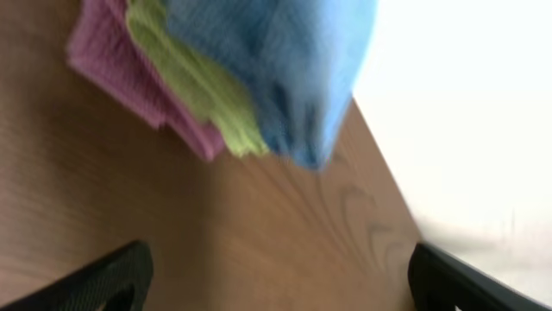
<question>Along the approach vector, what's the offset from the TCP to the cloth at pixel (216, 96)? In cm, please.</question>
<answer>6.2 cm.</answer>
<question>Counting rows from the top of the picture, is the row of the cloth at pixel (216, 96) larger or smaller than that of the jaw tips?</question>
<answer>Smaller.</answer>
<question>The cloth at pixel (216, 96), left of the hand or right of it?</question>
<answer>Left.</answer>
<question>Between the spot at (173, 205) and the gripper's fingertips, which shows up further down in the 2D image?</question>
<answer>The gripper's fingertips.</answer>
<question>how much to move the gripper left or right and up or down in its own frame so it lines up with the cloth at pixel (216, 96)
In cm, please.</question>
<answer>Left by 2.9 cm, up by 3.9 cm.</answer>
